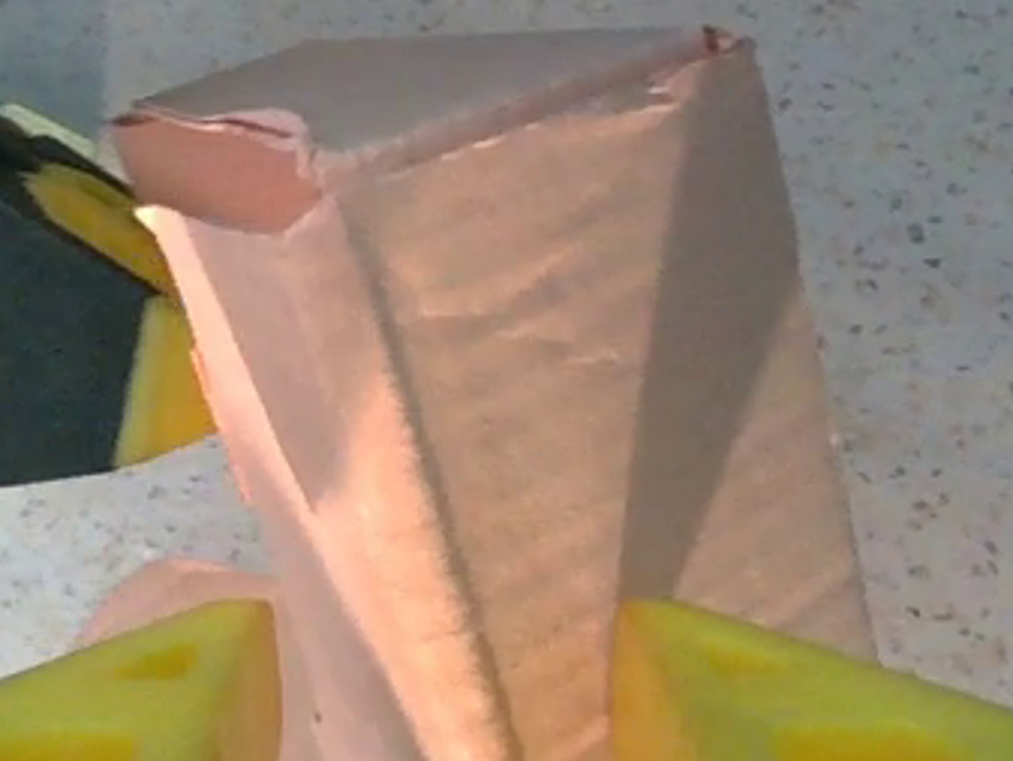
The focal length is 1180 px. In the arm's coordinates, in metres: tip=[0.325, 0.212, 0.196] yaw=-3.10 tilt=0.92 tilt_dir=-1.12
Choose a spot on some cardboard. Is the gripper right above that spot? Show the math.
Cardboard: pixel (485, 269)
Spot straight below the gripper: (442, 660)
Gap right in the image ~ 0.011 m
Gap up in the image ~ 0.027 m
Image right, in the arm's axes = (cos(yaw), sin(yaw)) = (cos(-3.10), sin(-3.10)) = (-0.999, -0.042)
Image up, in the arm's axes = (-sin(yaw), cos(yaw)) = (0.042, -0.999)
Move = gap right * image right + gap up * image up = 0.011 * (-0.999, -0.042) + 0.027 * (0.042, -0.999) = (-0.010, -0.027) m
New position = tip + move = (0.325, 0.212) + (-0.010, -0.027) = (0.315, 0.185) m
Distance to move = sqrt((-0.010)**2 + (-0.027)**2) = 0.029 m
Lined up (within 0.02 m)? 0.029 >= 0.02, so no
